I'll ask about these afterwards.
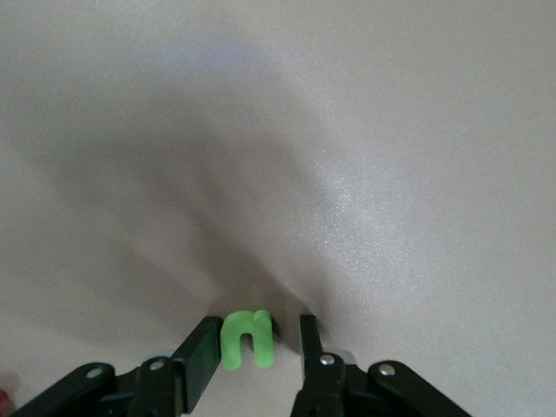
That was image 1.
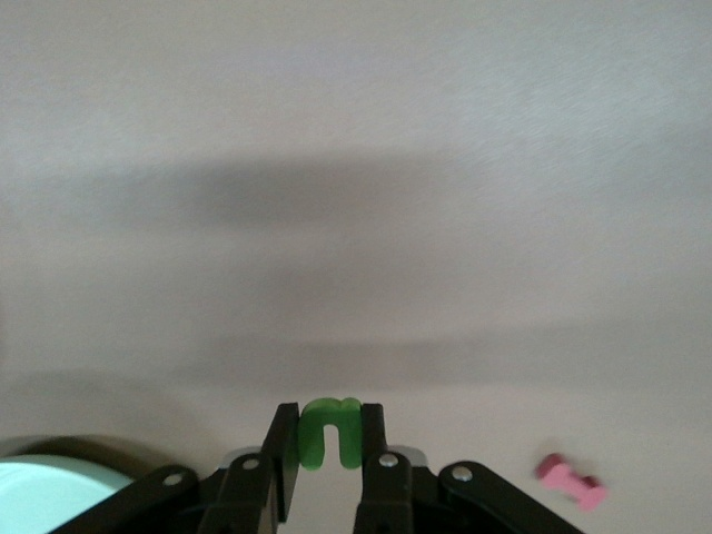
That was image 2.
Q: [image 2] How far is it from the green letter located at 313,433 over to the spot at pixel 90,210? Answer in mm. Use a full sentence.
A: distance from the green letter located at 313,433 to the spot at pixel 90,210 is roughly 163 millimeters
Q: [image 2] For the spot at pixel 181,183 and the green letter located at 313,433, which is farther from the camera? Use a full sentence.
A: Seen from the camera, of the spot at pixel 181,183 and the green letter located at 313,433 the further one is the spot at pixel 181,183.
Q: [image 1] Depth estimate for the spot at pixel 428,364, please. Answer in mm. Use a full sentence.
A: The spot at pixel 428,364 lies at roughly 160 millimeters from the camera.
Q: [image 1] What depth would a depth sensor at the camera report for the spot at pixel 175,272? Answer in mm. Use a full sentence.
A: Measured from the camera, the spot at pixel 175,272 is 149 millimeters away.
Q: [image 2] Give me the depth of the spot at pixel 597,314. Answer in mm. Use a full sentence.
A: The scene depth at the spot at pixel 597,314 is 204 millimeters.
